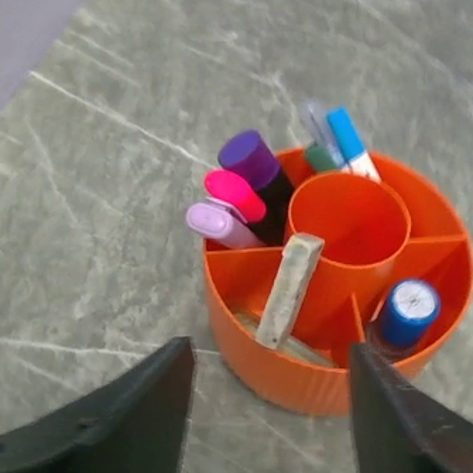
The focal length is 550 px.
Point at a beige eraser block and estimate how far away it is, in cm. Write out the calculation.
Position in the image: (301, 252)
Edge pixels: (269, 347), (307, 235)
Apparent span = sqrt((307 - 269)**2 + (347 - 235)**2) = 118 px
True span ~ 5.6 cm
Distance from the camera = focal length * true span / apparent span = 550 * 5.6 / 118 = 26.1 cm
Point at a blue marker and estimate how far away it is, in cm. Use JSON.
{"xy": [355, 153], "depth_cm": 32.1}
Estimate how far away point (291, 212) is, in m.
0.279
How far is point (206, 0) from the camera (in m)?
0.547
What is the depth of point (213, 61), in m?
0.503
